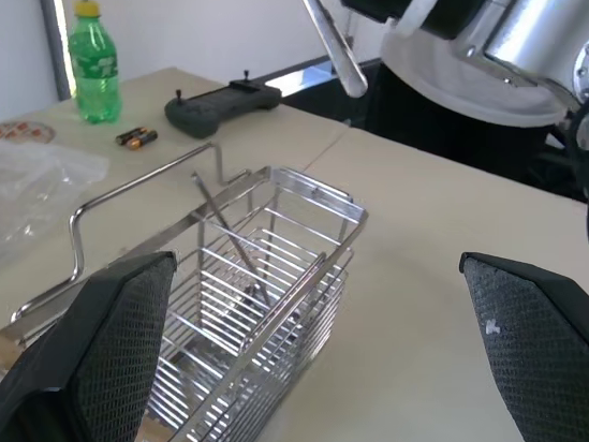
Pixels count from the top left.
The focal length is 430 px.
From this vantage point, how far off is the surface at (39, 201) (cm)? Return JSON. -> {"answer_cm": 38.8}
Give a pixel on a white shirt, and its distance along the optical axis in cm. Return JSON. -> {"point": null, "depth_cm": null}
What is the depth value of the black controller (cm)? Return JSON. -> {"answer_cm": 68.1}
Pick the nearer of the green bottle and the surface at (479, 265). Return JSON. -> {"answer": "surface at (479, 265)"}
